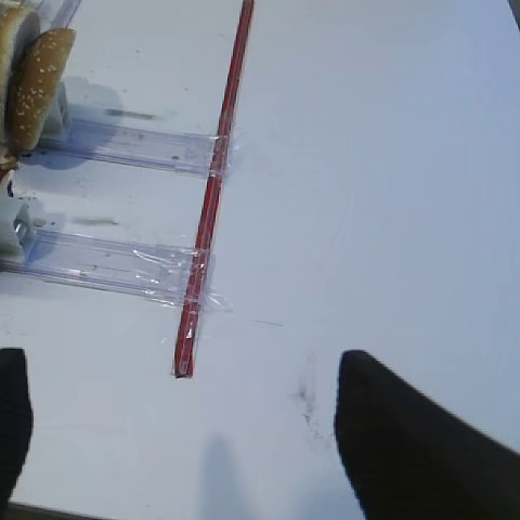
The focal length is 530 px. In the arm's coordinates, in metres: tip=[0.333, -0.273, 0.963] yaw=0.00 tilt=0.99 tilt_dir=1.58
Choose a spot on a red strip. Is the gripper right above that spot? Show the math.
Red strip: at (212, 184)
Spot straight below the gripper: (182, 510)
Offset right in the picture ~ 0.021 m
Offset up in the picture ~ 0.204 m
Picture right, in the arm's axes = (cos(yaw), sin(yaw)) = (cos(0.00), sin(0.00)) = (1.000, 0.000)
Picture up, in the arm's axes = (-sin(yaw), cos(yaw)) = (0.000, 1.000)
Move = offset right * picture right + offset up * picture up = 0.021 * (1.000, 0.000) + 0.204 * (0.000, 1.000) = (0.021, 0.204) m
Goal = tip + move = (0.333, -0.273) + (0.021, 0.204) = (0.354, -0.069) m
Length of the move = sqrt(0.021**2 + 0.204**2) = 0.205 m
Lined up (within 0.02 m)? 0.205 >= 0.02, so no
